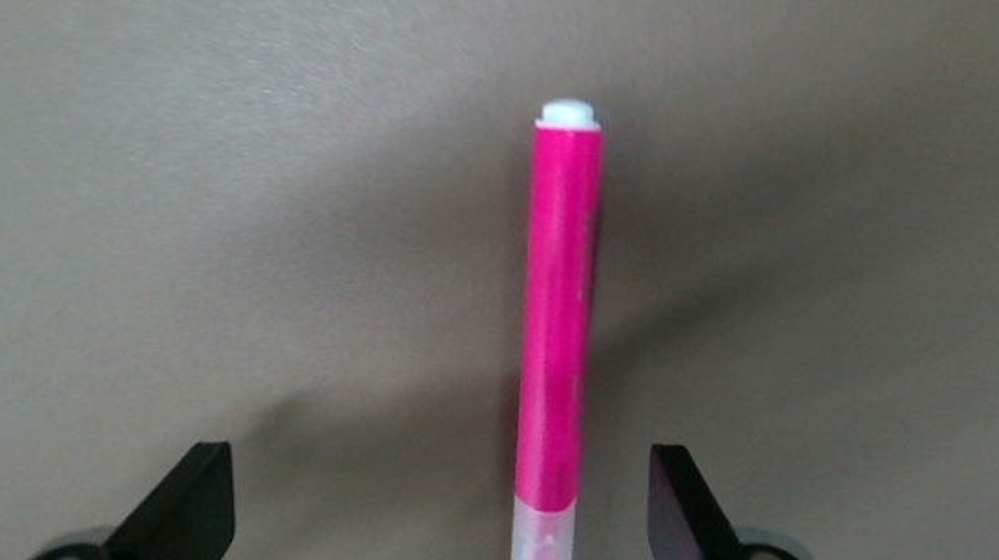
fingertip-to-pink marker seen at <556, 316> lateral offset - 1.0 inches to the right.
the pink marker seen at <556, 316> vertical misalignment, end effector frame - 1.4 inches up.
